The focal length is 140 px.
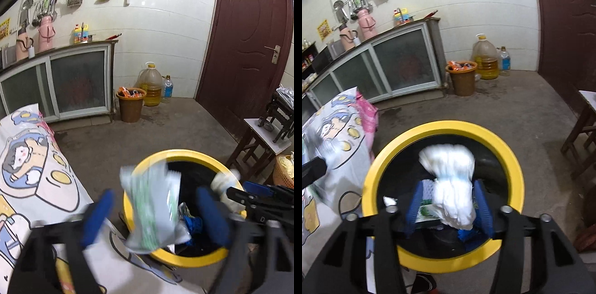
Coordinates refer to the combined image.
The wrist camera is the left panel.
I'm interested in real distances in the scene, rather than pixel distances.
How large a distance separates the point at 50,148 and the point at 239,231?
39.2 cm

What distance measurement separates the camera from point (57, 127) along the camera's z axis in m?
1.10

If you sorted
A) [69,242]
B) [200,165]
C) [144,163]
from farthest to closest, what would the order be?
[200,165], [144,163], [69,242]

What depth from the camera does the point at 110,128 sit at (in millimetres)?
1201

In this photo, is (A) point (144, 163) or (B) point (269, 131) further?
(B) point (269, 131)

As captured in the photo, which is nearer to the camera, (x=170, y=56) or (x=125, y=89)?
(x=125, y=89)

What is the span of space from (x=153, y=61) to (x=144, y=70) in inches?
6.98

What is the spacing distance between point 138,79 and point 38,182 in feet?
5.20

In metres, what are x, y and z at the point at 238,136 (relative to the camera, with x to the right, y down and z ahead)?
(0.946, -0.117, 1.223)

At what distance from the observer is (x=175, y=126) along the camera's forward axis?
4.273 ft

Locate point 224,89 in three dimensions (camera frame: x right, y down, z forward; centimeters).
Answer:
(85.9, -67.0, 129.6)

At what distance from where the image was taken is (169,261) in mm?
154

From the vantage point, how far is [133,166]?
0.92 meters

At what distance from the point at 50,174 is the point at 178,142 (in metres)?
1.02

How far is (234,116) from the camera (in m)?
1.24

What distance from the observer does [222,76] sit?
1.28 meters

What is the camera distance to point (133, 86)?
1.60 metres
